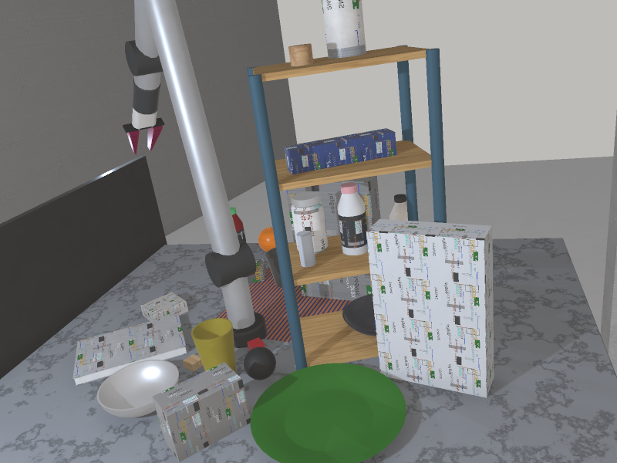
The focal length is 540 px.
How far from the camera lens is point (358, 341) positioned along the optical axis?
3.486 feet

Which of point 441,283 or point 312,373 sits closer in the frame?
point 441,283

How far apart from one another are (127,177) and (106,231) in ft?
0.599

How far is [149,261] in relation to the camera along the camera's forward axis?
1627 millimetres

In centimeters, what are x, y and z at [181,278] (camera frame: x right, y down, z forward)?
(-34.5, 12.7, 148.2)

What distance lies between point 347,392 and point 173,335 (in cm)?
42.7

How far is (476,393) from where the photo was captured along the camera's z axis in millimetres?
890

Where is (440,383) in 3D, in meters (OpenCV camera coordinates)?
(0.223, 0.256, 0.916)

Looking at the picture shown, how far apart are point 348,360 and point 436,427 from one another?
0.230m

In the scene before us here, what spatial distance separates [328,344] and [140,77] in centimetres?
69.5

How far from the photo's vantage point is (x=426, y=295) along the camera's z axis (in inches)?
34.04

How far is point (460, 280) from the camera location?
2.706 ft

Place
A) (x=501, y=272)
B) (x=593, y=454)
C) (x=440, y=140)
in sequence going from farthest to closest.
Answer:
(x=501, y=272) > (x=440, y=140) > (x=593, y=454)

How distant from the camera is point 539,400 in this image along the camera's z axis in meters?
0.863

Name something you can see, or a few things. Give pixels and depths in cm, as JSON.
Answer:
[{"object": "box", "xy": [202, 410], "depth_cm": 84.2}, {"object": "jar", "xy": [310, 217], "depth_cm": 101.3}, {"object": "plate", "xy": [328, 415], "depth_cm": 88.9}]

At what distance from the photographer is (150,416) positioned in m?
0.953

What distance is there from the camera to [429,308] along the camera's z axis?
2.856 feet

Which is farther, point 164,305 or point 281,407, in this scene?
point 164,305
